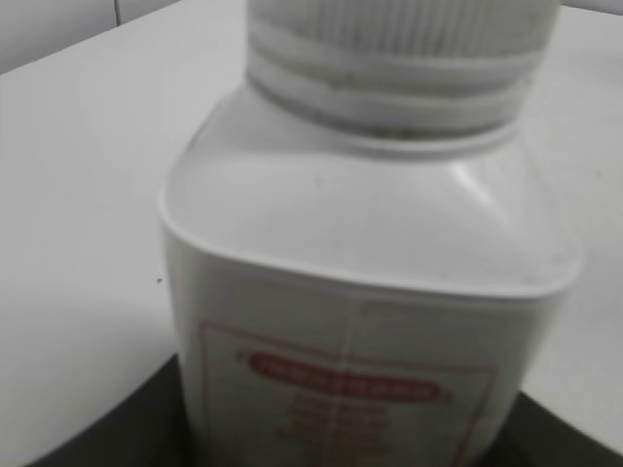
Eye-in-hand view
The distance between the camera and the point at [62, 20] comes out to 16 inches.
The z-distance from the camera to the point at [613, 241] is 9 inches.
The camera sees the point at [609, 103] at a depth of 14 inches.
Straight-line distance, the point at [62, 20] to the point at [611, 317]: 17 inches.
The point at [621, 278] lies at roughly 9 inches from the camera.
